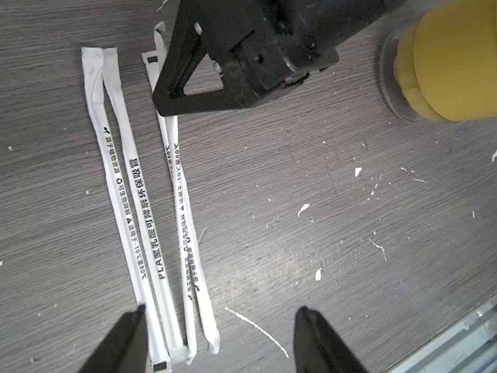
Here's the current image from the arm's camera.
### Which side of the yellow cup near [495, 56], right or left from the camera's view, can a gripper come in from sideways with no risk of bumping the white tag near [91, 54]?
right

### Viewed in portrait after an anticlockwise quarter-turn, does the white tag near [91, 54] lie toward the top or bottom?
bottom

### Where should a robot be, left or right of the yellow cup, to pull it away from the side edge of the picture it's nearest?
left

